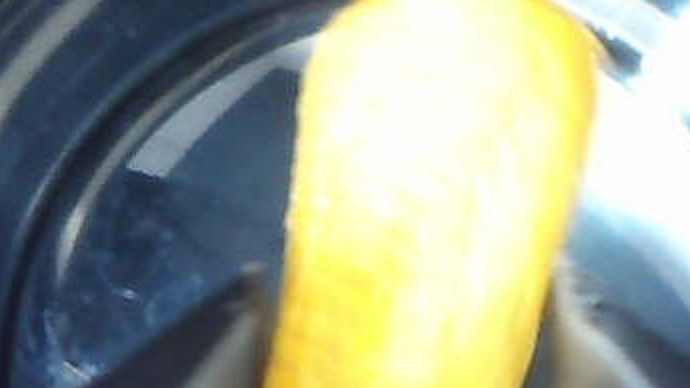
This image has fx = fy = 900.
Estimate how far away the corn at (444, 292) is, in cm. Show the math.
Real span ≈ 3.3 cm
Edges: (284, 271), (544, 305)
Span in the image = √((544 - 284)² + (305 - 271)²) = 262 px
Depth = focal length · real span / span in the image = 900 · 3.3 / 262 = 11.3 cm
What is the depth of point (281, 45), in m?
0.167
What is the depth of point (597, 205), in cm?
15.4
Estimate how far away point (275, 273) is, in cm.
16.3
